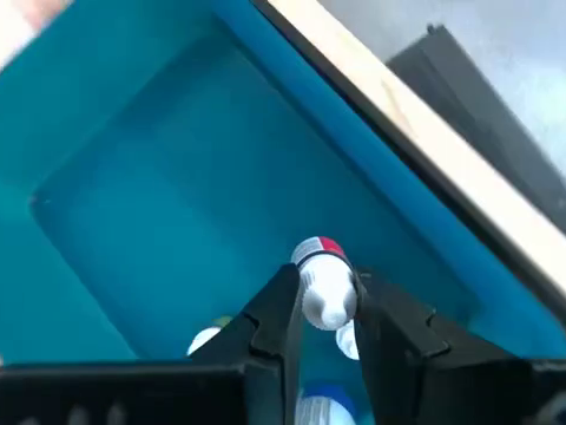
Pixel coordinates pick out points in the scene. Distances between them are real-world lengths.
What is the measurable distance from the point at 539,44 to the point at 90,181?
1204 mm

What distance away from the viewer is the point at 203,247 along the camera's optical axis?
0.225 meters

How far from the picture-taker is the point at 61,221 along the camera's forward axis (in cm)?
23.9

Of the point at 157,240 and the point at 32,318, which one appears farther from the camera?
the point at 157,240

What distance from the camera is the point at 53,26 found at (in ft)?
0.575

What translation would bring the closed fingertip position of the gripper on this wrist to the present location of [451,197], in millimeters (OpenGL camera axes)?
(72, 26, -81)

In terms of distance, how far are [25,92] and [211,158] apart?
9.7cm

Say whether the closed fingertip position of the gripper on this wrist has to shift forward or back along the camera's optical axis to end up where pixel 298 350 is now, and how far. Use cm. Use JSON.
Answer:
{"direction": "back", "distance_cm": 2.4}

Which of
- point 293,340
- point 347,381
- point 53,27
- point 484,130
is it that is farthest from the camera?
point 484,130

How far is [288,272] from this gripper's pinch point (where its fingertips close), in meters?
0.015

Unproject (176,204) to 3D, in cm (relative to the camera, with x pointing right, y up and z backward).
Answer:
(-6.3, 0.5, -22.9)

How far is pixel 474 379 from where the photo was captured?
0.045 m

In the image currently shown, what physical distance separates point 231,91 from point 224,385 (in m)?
0.212

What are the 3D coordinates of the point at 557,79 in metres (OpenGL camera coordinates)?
(0.735, 0.356, -0.999)

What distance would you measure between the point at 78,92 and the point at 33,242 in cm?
9.3

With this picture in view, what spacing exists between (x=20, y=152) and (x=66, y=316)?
0.095 m

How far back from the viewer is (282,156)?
0.722ft

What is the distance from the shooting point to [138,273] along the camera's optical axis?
0.230 m

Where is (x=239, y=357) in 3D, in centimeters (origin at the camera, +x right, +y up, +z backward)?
(-0.7, -2.2, -5.9)

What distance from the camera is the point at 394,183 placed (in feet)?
0.573

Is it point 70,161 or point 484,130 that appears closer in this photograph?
point 70,161

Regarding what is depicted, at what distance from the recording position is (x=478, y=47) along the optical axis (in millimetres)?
1036

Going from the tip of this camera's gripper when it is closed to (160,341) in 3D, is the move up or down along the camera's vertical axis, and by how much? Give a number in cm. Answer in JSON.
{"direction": "down", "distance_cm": 5.7}

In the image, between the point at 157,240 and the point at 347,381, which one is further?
the point at 157,240

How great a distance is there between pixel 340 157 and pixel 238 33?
89 mm

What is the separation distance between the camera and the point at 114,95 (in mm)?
229

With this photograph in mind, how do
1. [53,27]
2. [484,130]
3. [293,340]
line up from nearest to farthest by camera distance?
[293,340]
[53,27]
[484,130]
